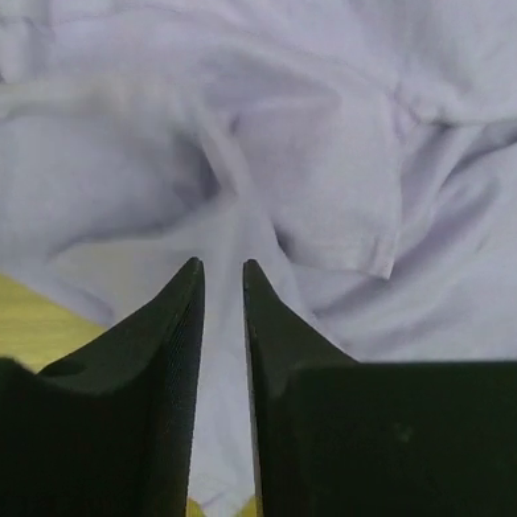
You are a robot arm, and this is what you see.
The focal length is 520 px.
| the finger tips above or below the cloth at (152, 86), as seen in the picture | below |
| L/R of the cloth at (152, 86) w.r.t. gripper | left |
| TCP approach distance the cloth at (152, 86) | 13.6 centimeters |
